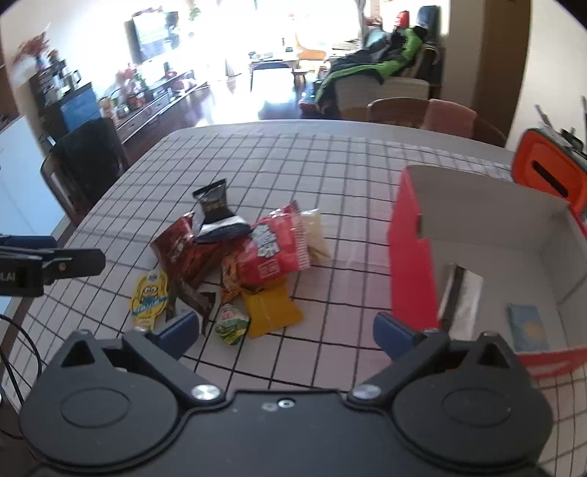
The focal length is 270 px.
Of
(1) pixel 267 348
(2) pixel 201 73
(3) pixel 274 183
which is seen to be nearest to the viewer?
(1) pixel 267 348

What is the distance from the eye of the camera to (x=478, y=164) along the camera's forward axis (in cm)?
47.4

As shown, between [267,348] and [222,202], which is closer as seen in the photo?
[267,348]

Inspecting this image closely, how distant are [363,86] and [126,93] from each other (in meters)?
2.617

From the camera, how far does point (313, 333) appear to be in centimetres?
27.0

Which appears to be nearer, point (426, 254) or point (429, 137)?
point (426, 254)

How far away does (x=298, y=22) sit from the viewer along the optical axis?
3.360 m

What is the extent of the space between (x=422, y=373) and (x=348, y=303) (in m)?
0.229

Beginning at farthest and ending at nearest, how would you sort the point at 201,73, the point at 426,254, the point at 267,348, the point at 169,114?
1. the point at 201,73
2. the point at 169,114
3. the point at 267,348
4. the point at 426,254

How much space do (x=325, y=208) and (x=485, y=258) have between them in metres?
0.248

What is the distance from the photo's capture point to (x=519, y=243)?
0.990ft

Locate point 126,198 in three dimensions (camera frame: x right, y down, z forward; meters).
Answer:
(-0.322, -0.103, 0.468)

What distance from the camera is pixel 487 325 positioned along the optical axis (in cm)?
24.7

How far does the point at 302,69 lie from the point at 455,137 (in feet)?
12.172

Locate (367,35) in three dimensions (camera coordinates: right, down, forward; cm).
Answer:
(129.6, -351.0, 328.9)

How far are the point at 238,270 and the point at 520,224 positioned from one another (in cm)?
38.7

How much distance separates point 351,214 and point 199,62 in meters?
4.527

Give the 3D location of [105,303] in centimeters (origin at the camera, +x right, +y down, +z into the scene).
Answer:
(-24.8, 7.2, 30.7)

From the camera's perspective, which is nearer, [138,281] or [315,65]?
[138,281]

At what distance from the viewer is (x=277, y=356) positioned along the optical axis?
257mm

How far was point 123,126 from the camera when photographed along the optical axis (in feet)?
7.084

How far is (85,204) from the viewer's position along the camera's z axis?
0.980 meters

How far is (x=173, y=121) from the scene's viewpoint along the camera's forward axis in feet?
9.669
